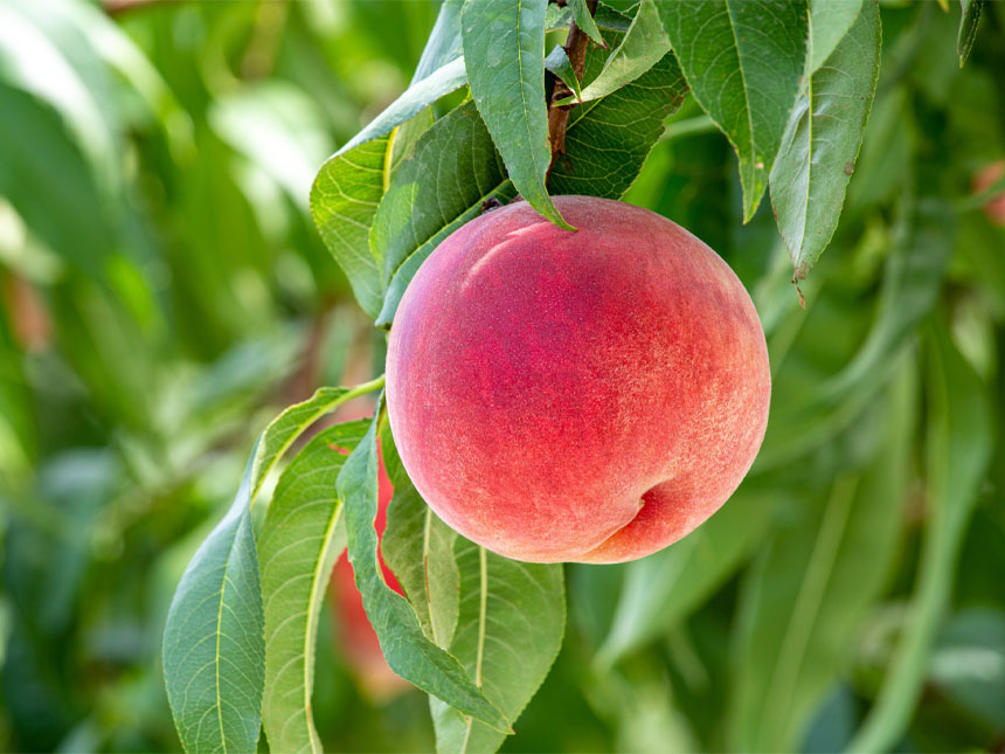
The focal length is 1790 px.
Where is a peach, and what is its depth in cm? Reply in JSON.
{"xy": [576, 382], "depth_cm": 34.4}
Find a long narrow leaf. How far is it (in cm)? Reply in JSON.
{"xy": [395, 606], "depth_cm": 35.2}
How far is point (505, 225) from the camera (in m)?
0.36
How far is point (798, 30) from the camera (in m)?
0.32
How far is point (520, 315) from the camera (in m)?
0.35
